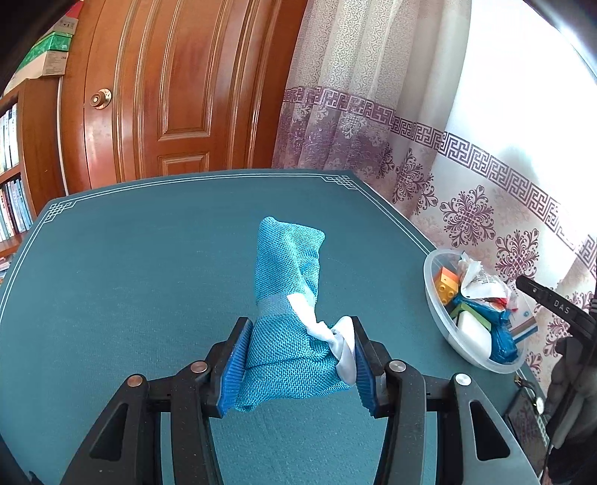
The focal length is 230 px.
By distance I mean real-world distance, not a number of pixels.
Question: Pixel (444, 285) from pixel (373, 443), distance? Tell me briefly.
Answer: Somewhere around 214 millimetres.

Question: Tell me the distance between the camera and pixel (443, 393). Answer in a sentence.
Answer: That's 63 millimetres.

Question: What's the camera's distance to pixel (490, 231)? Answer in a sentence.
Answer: Its depth is about 343 millimetres.

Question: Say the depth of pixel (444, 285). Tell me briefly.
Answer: 260 millimetres.

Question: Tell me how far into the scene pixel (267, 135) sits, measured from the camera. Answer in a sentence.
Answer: Its depth is about 756 millimetres.

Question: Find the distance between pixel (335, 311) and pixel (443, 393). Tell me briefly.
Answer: approx 175 millimetres

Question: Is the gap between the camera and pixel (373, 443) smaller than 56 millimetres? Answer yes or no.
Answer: No.

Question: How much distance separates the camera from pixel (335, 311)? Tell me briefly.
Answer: 238 millimetres.

